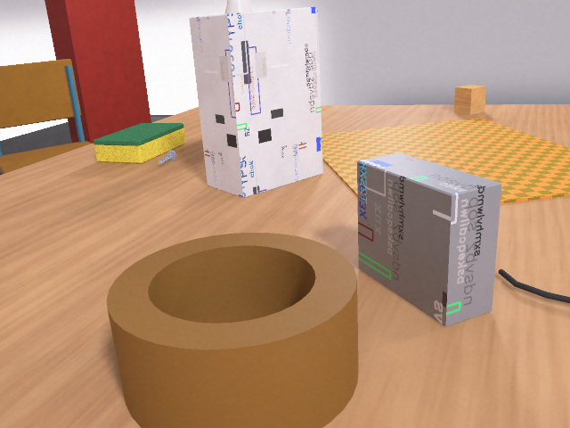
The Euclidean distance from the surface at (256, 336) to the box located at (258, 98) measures 33.0 cm.
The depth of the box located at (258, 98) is 49.9 cm.
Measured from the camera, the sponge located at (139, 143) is 65.4 cm away.
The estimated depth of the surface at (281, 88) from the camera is 51.4 cm.
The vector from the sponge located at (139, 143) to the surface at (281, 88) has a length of 22.4 cm.
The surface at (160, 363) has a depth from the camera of 20.6 cm.
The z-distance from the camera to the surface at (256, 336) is 20.5 cm.
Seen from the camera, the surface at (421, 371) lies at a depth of 25.9 cm.
